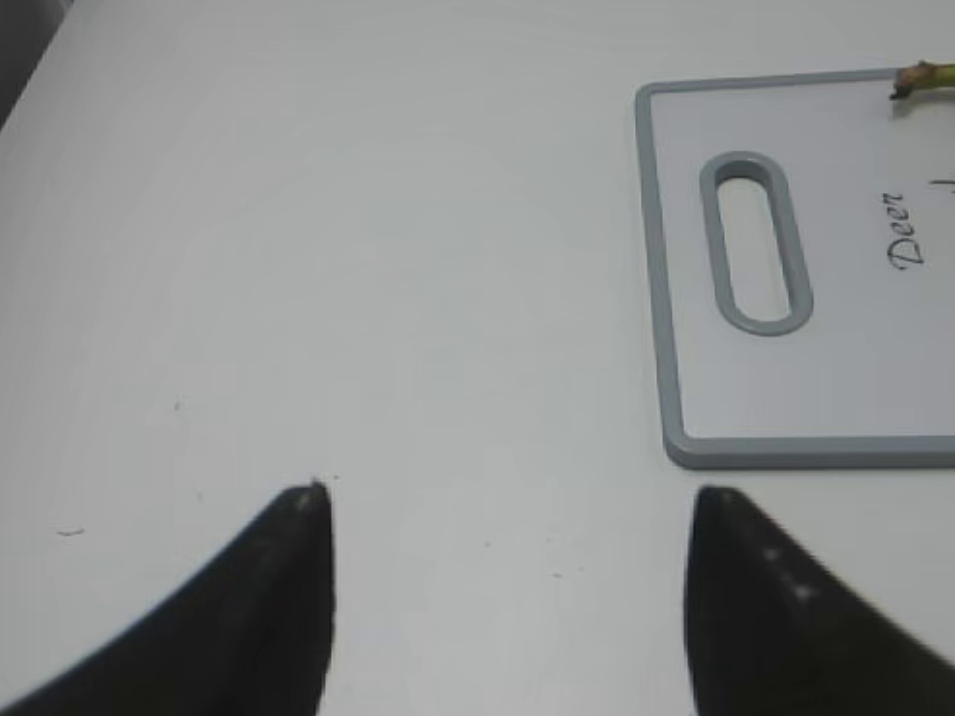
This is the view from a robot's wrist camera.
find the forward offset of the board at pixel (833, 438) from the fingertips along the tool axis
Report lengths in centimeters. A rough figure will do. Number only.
23
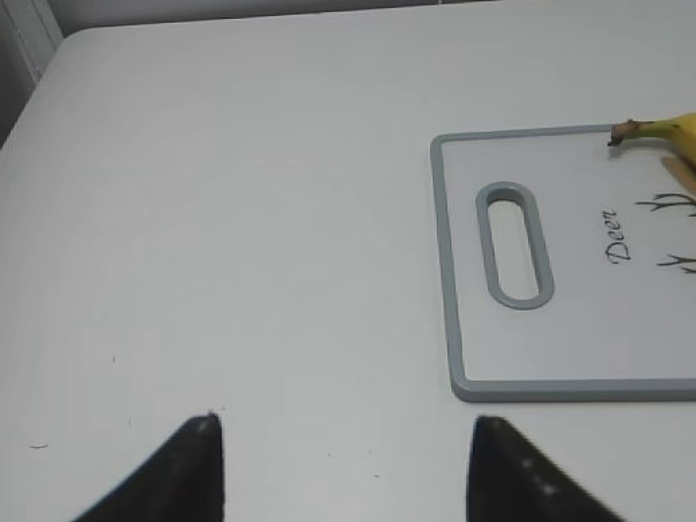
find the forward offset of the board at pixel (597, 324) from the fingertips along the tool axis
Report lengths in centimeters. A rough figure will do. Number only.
26
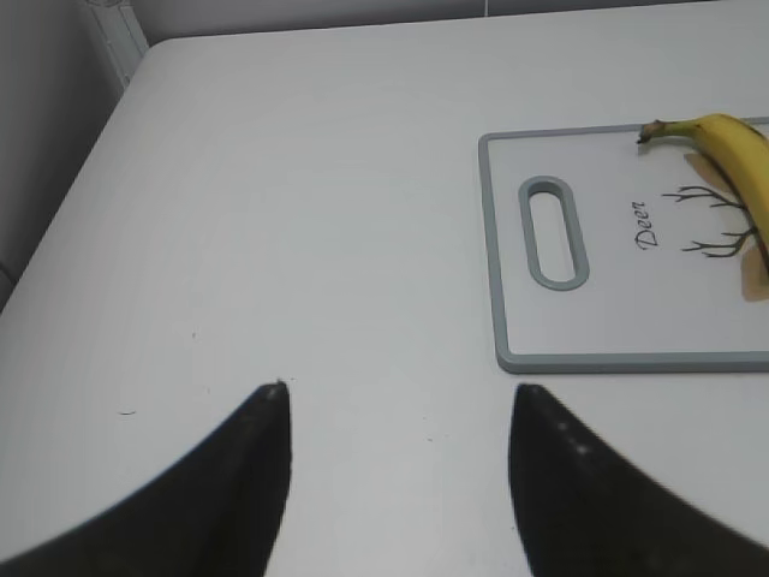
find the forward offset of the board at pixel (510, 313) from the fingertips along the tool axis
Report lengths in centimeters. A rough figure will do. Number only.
26
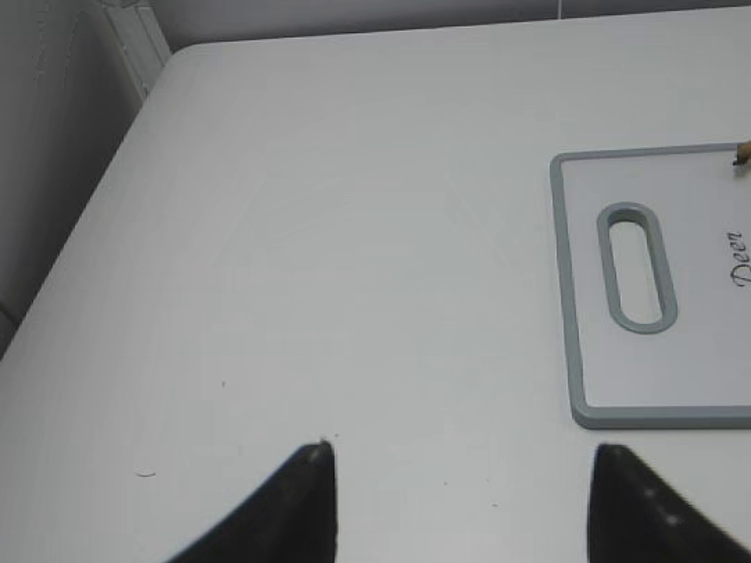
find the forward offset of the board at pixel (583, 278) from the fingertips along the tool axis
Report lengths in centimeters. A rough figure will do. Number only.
32
